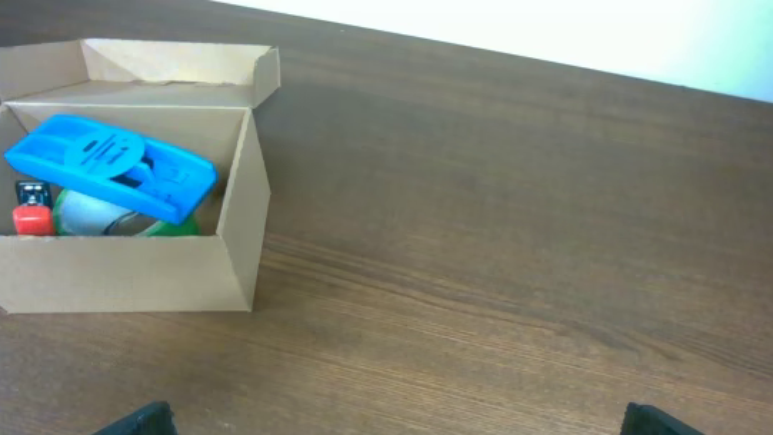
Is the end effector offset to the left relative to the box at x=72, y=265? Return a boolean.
false
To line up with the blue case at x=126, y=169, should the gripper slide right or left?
left
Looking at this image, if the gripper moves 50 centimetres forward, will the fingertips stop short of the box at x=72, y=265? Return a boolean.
false
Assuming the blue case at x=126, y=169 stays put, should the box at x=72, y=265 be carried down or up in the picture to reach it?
up
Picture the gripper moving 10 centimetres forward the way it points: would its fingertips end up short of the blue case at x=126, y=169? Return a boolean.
true
